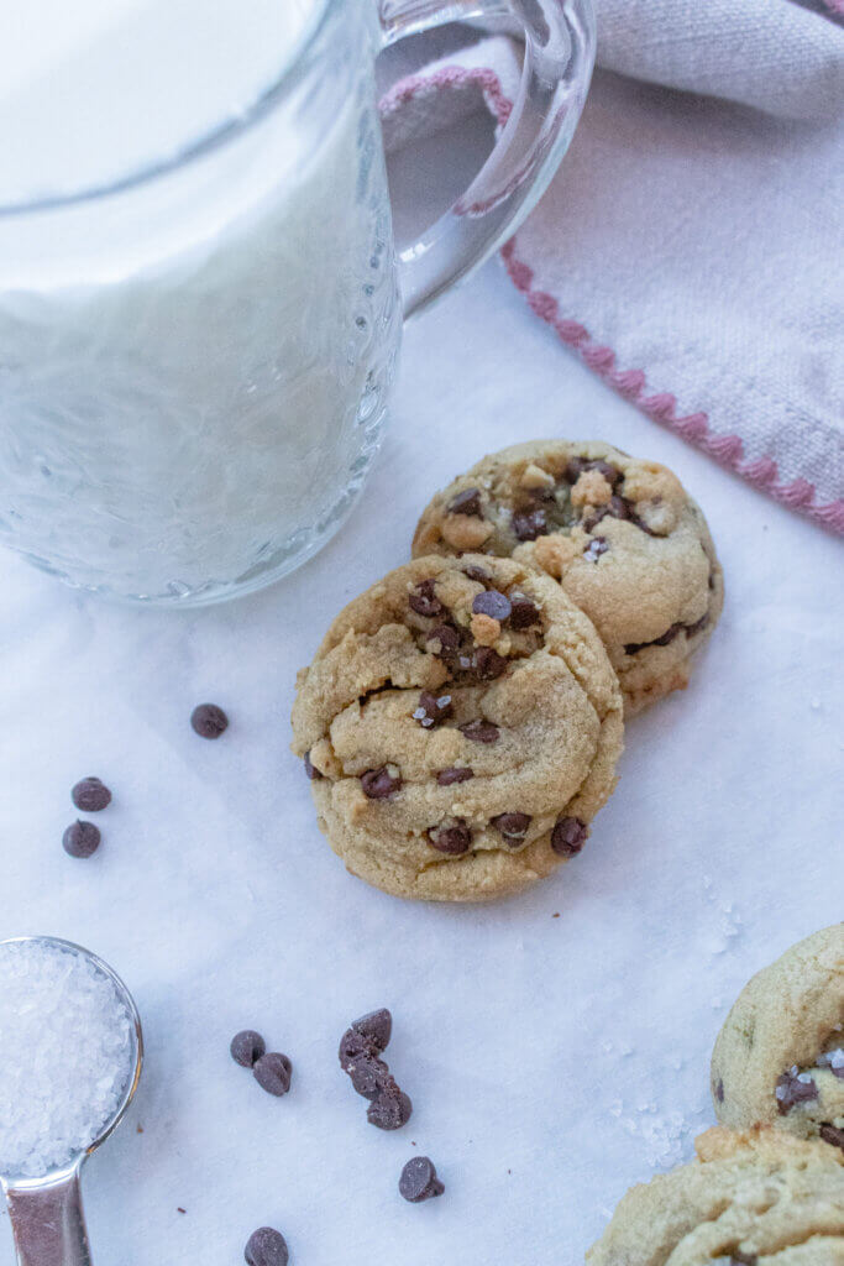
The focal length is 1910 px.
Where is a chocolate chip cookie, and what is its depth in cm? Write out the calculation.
Position in the image: (460, 728)
Opposite edges: (422, 898), (494, 559)
Size in the image = √((494 - 422)² + (898 - 559)²) = 347 px
True size ≈ 5.7 cm
Depth = focal length × true size / size in the image = 1910 × 5.7 / 347 = 31.4 cm
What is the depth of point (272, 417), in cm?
28.4
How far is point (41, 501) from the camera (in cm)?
28.9
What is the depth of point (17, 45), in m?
0.245
